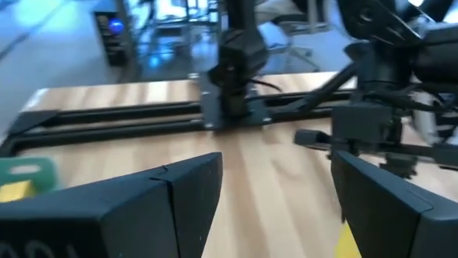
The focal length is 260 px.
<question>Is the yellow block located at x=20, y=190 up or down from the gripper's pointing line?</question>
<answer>down</answer>
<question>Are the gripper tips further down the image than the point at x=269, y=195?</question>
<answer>no</answer>
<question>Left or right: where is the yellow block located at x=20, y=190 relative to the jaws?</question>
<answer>left</answer>
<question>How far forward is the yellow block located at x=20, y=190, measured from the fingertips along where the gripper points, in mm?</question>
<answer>175 millimetres</answer>
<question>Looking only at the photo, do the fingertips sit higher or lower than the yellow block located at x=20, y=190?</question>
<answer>higher</answer>
